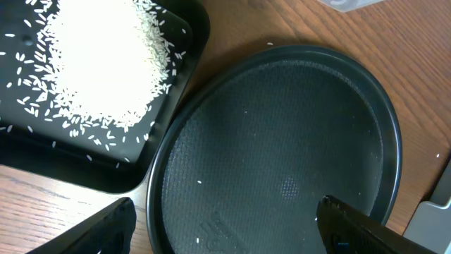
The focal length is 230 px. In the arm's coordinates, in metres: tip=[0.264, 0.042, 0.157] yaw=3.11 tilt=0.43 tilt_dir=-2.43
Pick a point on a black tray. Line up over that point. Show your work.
Black tray: pixel (29, 154)
Going straight down, the gripper lands at: (179, 133)
Error right in the picture ≈ -0.134 m
Error up in the picture ≈ -0.010 m
Picture right, in the arm's axes = (cos(yaw), sin(yaw)) = (cos(3.11), sin(3.11)) = (-1.000, 0.032)
Picture up, in the arm's axes = (-sin(yaw), cos(yaw)) = (-0.032, -1.000)
Move = error right * picture right + error up * picture up = -0.134 * (-1.000, 0.032) + (-0.010) * (-0.032, -1.000) = (0.134, 0.006) m
Goal = tip + move = (0.264, 0.042) + (0.134, 0.006) = (0.398, 0.048) m
Distance to move = sqrt(0.134^2 + 0.006^2) = 0.134 m
Lined up already (within 0.02 m)? 0.134 >= 0.02, so no
